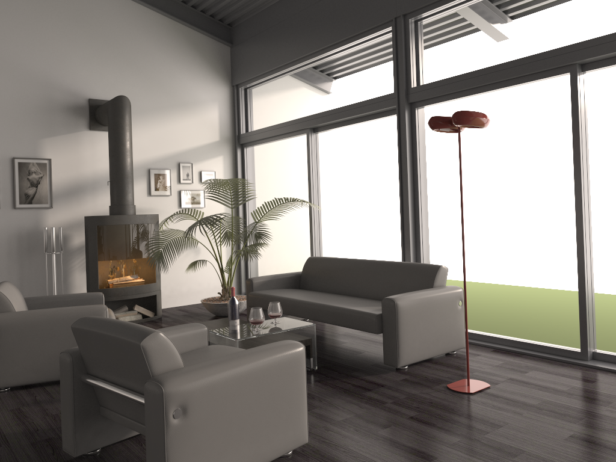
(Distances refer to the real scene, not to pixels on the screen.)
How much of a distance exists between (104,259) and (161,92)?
7.97 ft

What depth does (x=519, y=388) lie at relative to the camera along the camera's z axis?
3.45 m

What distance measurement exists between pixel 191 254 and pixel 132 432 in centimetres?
456

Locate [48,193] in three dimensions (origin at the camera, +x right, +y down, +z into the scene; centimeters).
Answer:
(-301, -20, 618)

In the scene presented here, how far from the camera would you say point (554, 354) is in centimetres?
412

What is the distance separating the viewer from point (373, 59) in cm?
799

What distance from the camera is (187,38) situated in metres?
7.34

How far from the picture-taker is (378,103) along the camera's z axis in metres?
5.49

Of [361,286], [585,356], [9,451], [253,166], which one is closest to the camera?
[9,451]

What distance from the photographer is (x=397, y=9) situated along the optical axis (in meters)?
5.20

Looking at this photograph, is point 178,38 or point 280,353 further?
point 178,38

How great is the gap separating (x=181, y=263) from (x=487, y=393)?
15.7 feet

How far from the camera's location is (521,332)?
16.4ft

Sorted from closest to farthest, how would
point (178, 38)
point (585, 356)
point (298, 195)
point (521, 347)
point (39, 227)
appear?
point (585, 356)
point (521, 347)
point (39, 227)
point (178, 38)
point (298, 195)

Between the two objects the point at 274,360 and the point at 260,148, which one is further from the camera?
the point at 260,148

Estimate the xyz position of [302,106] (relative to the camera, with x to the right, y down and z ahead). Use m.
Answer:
(-0.09, -1.66, 8.53)

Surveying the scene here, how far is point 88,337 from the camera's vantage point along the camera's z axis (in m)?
2.48

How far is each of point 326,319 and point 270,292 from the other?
985mm

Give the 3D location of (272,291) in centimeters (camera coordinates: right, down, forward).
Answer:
(-35, 81, 530)

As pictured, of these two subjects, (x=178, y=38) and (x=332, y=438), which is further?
(x=178, y=38)

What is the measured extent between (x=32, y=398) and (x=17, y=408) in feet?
0.59

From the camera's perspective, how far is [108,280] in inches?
239

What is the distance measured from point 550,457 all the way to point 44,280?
5560 mm
